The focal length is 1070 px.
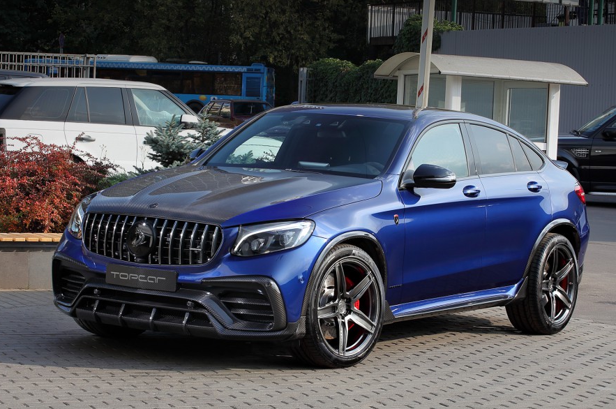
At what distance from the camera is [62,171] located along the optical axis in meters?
10.4

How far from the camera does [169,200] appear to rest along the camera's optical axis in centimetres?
649

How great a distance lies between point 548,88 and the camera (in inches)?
713

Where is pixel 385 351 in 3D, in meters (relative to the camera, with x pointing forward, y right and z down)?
(7.29, 0.53, 1.00)

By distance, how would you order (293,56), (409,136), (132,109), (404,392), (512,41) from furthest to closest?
(293,56), (512,41), (132,109), (409,136), (404,392)

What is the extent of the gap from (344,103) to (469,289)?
1.73 m

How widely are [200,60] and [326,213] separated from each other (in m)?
49.5

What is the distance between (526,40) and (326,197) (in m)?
29.5

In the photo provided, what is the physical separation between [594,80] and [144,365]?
92.7ft

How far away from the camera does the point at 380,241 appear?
668 cm

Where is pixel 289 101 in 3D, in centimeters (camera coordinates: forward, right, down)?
(5512, -94, -531)

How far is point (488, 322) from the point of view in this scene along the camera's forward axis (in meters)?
8.83

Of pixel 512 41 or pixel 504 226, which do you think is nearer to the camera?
pixel 504 226

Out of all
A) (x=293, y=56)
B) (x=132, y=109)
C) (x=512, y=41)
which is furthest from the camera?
(x=293, y=56)

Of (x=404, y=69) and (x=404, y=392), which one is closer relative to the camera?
(x=404, y=392)

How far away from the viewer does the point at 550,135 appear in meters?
18.2

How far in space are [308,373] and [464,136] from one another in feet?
7.82

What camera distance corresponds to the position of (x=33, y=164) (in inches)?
408

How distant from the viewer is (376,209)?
22.0 feet

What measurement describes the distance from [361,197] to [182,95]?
43.1 meters

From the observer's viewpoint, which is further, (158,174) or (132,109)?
(132,109)

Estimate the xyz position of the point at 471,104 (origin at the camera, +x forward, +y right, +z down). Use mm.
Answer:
(17920, 2755, -1682)

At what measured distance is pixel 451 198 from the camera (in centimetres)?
731
